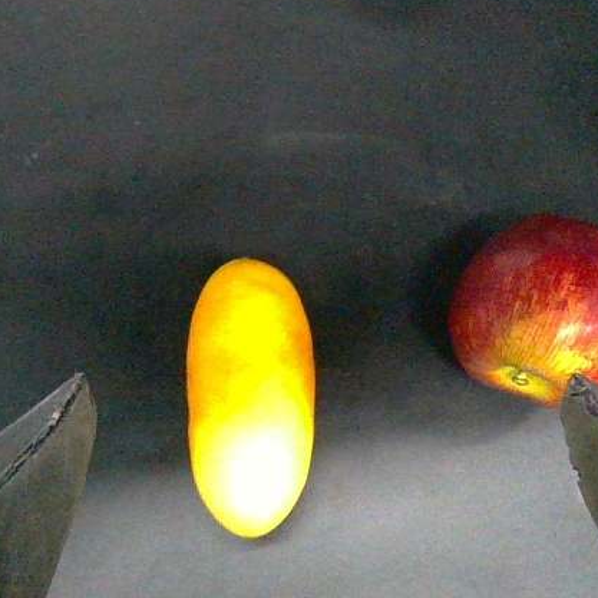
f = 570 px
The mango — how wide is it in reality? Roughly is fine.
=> 52 millimeters
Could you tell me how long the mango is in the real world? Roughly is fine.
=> 115 millimeters
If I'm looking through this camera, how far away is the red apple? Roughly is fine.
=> 223 millimeters
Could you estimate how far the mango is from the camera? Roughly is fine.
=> 220 millimeters
